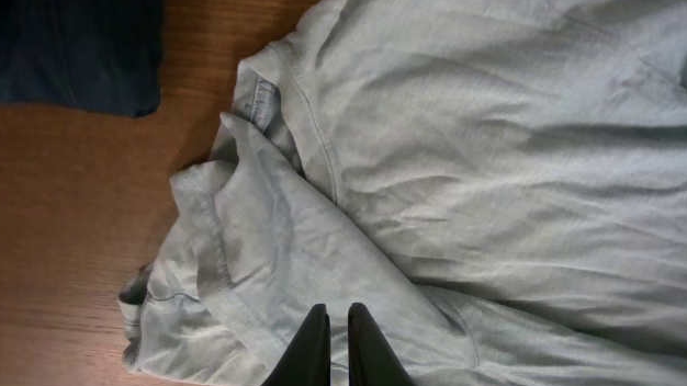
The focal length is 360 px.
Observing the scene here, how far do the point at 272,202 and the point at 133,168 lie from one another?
0.093m

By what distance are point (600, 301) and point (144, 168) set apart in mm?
288

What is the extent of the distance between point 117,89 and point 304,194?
104mm

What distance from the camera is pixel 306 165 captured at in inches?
7.69

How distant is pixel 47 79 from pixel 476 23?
20.7cm

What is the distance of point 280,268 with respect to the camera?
0.216 metres

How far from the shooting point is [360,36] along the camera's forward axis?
17.7 cm

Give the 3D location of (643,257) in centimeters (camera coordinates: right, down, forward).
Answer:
(17.2, 3.7, 20.2)

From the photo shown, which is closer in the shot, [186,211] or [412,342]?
[186,211]

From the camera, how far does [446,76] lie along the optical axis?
0.608 feet

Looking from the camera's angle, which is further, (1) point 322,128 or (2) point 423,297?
(2) point 423,297

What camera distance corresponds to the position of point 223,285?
0.652 ft

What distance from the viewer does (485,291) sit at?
0.218 m

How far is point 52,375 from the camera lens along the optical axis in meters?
0.262

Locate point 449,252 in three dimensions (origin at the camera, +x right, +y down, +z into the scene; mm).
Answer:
(63, 36, 212)

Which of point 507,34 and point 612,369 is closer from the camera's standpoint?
point 507,34

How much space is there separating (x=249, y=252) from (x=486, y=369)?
0.545 ft

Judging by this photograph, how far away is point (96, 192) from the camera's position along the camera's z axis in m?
0.222

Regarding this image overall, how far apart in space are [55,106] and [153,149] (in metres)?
0.063

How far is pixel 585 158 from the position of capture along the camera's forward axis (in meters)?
0.188

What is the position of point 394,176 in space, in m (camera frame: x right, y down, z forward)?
(0.029, -0.010, 0.201)
